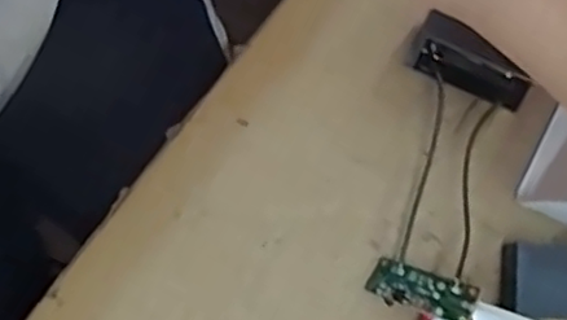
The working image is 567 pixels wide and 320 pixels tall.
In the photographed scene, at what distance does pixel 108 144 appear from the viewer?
0.514m

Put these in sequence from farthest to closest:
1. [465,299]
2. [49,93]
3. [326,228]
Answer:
1. [49,93]
2. [326,228]
3. [465,299]

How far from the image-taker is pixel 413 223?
0.323 meters

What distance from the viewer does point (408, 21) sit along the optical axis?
0.332 metres

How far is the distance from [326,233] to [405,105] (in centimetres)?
6.4

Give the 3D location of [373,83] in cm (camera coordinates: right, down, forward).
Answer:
(3.8, -3.3, 33.1)

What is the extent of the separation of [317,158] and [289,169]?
0.041ft

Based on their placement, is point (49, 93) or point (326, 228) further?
point (49, 93)

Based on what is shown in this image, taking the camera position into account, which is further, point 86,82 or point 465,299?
point 86,82

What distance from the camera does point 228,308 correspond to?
1.034 ft

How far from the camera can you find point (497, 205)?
32.4 cm

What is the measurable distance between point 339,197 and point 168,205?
0.069 metres

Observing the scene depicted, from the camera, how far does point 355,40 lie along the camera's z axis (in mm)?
333

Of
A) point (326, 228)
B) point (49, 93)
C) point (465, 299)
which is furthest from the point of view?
point (49, 93)

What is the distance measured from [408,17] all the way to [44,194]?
0.940ft

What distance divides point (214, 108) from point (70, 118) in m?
0.214

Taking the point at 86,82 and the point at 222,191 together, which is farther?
the point at 86,82

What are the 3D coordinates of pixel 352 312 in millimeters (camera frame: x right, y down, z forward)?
(28, 61, 316)

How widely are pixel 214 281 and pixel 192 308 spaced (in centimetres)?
1.3

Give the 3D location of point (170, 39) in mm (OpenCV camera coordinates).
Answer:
(-73, -78, 504)

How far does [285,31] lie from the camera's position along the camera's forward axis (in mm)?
332

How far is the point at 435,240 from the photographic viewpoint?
323 millimetres

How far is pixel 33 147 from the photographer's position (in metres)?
0.510
